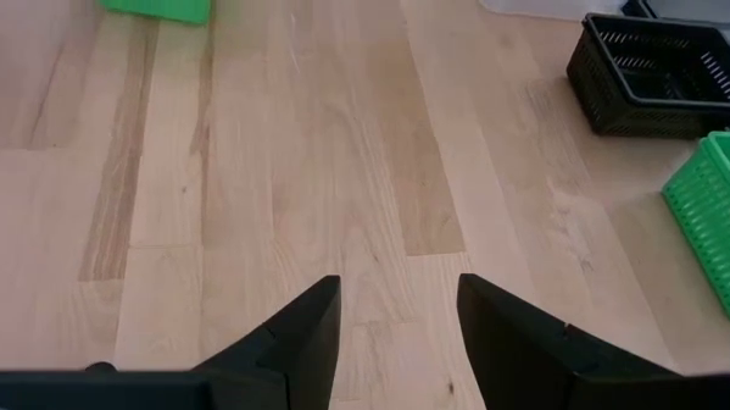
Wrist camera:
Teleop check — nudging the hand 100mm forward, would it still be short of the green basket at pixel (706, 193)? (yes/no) Yes
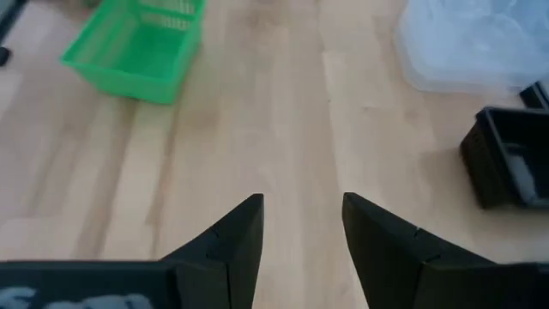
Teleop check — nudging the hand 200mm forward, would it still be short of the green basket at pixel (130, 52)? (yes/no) Yes
